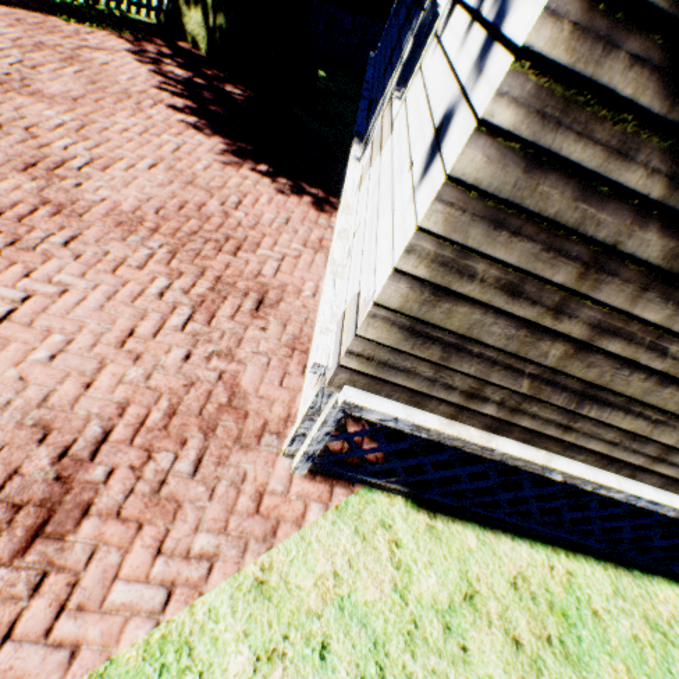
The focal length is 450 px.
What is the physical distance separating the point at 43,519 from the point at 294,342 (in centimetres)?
233

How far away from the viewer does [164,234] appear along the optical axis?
4.64 meters

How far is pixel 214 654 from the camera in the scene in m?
2.45

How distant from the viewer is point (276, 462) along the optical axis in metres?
3.34

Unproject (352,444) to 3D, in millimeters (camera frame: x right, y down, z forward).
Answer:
(97, 746, 3208)

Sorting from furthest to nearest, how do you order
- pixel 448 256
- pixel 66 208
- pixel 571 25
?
pixel 66 208
pixel 448 256
pixel 571 25

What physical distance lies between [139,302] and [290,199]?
2.96 m

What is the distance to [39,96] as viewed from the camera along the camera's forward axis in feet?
18.2

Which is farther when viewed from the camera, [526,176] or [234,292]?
[234,292]

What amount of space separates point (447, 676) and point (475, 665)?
23 cm

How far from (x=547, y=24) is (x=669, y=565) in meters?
4.59

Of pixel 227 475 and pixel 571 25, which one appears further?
pixel 227 475

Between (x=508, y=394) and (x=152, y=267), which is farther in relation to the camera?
(x=152, y=267)

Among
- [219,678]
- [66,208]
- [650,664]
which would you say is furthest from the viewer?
[66,208]

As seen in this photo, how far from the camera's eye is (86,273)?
3.89 metres

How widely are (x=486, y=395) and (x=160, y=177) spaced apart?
4.66m

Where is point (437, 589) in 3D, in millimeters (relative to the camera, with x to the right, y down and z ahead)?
(689, 1743, 3164)

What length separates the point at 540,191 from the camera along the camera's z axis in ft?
5.78

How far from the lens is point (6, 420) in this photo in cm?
284

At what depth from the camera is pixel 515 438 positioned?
9.34 ft

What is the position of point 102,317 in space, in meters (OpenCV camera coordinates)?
(-1.93, -0.18, 3.63)

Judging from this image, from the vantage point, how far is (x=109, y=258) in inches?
162

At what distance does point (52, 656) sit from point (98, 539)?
55 cm
